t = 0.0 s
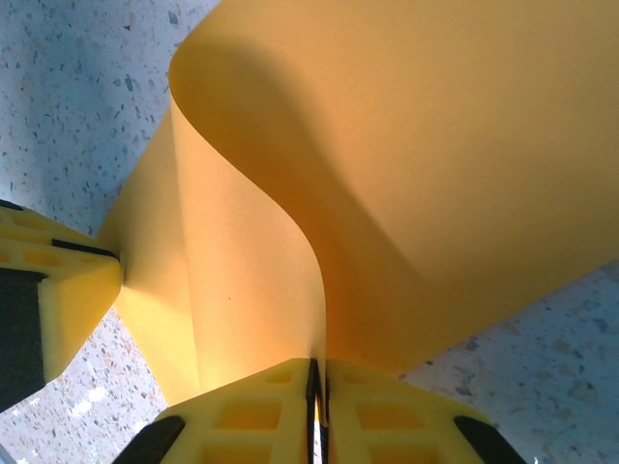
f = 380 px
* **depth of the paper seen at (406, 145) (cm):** 8
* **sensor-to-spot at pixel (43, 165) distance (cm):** 15
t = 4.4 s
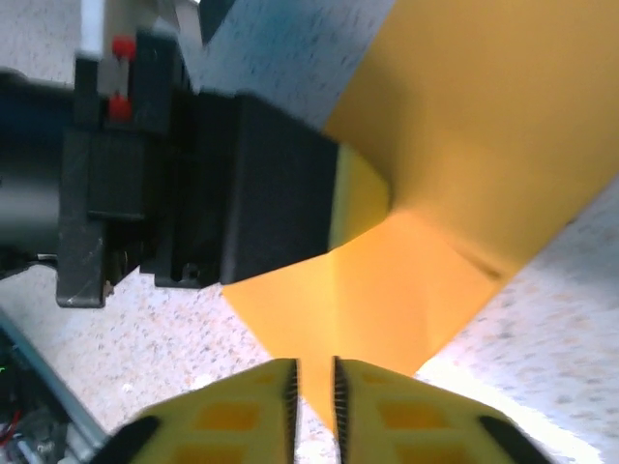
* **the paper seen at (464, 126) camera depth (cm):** 14
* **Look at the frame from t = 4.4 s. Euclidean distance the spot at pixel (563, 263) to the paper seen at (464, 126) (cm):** 6
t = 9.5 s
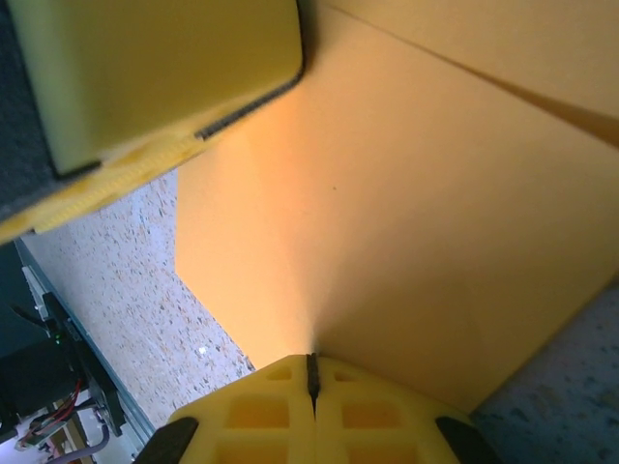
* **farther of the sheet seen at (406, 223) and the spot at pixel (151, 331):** spot at pixel (151, 331)
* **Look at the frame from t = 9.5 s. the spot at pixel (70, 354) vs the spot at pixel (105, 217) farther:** spot at pixel (70, 354)
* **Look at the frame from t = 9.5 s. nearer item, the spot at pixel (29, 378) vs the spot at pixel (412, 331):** spot at pixel (412, 331)
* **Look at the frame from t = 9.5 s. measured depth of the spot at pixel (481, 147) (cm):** 5
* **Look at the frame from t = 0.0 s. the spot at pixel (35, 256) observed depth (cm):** 11
